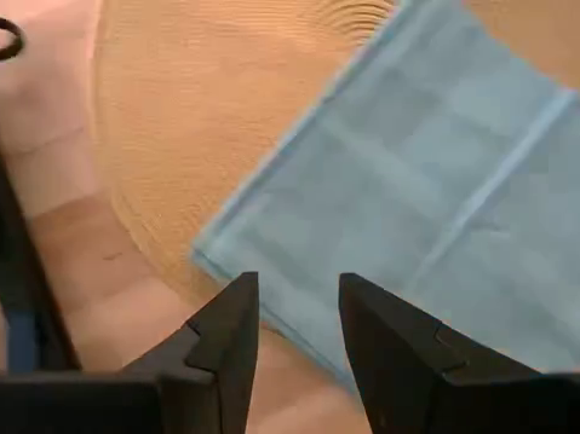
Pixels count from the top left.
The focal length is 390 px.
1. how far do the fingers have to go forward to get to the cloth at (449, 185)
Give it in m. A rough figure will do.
I'd say 0.15 m.
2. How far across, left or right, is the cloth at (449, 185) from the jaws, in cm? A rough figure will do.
Should be 11 cm right.
